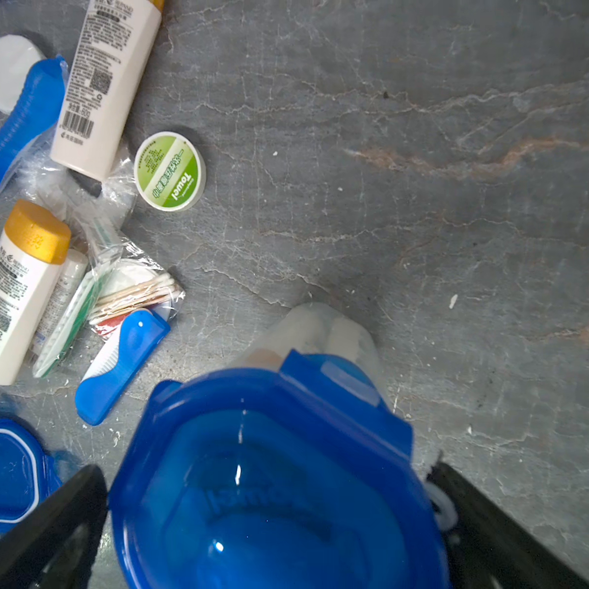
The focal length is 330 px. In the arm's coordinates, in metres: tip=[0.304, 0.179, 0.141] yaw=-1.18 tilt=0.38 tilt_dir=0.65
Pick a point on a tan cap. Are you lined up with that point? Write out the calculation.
Tan cap: pixel (35, 229)
Going straight down, the gripper lands at: (268, 481)
Error right in the image ≈ -0.147 m
Error up in the image ≈ 0.074 m
Image right, in the arm's axes = (cos(yaw), sin(yaw)) = (cos(-1.18), sin(-1.18)) = (0.381, -0.925)
Image up, in the arm's axes = (-sin(yaw), cos(yaw)) = (0.925, 0.381)
Move = error right · image right + error up · image up = -0.147 · (0.381, -0.925) + 0.074 · (0.925, 0.381) = (0.012, 0.164) m
New position = tip + move = (0.304, 0.179) + (0.012, 0.164) = (0.316, 0.343) m
Distance to move = √(0.012² + 0.164²) = 0.164 m
Lined up (within 0.02 m)? 0.164 ≥ 0.02, so no
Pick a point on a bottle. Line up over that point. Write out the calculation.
Bottle: pixel (120, 27)
Going straight down, the gripper lands at: (268, 481)
Error right in the image ≈ -0.097 m
Error up in the image ≈ 0.183 m
Image right, in the arm's axes = (cos(yaw), sin(yaw)) = (cos(-1.18), sin(-1.18)) = (0.381, -0.925)
Image up, in the arm's axes = (-sin(yaw), cos(yaw)) = (0.925, 0.381)
Move = error right · image right + error up · image up = -0.097 · (0.381, -0.925) + 0.183 · (0.925, 0.381) = (0.132, 0.159) m
New position = tip + move = (0.304, 0.179) + (0.132, 0.159) = (0.436, 0.338) m
Distance to move = √(0.132² + 0.159²) = 0.207 m
Lined up already (within 0.02 m)? 0.207 ≥ 0.02, so no
